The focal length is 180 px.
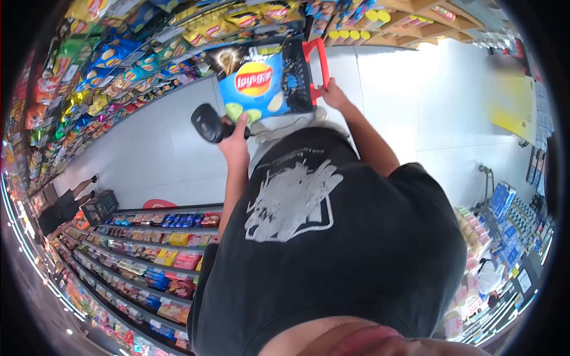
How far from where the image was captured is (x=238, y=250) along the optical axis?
0.242 meters

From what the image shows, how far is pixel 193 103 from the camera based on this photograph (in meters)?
1.362

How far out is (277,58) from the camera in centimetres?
32.4

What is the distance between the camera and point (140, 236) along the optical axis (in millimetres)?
1515

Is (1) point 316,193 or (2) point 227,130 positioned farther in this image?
(2) point 227,130

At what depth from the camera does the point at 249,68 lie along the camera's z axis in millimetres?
311

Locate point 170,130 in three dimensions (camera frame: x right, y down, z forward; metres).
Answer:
(-1.044, -0.441, 1.497)

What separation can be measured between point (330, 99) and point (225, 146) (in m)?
0.334

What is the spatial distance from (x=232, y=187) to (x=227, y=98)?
0.681 ft

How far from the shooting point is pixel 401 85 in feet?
3.658

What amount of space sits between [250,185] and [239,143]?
101 mm

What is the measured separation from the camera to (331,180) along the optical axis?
0.885 ft

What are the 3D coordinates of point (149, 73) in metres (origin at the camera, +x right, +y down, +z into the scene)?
(-0.671, -0.535, 0.650)

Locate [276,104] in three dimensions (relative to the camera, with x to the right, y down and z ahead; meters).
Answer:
(-0.007, -0.171, 0.410)

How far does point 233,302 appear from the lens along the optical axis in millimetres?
185

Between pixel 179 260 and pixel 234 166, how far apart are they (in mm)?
1229

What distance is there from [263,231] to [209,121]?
25.2 cm

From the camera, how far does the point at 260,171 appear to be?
0.414 meters

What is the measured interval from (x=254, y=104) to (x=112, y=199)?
2657mm
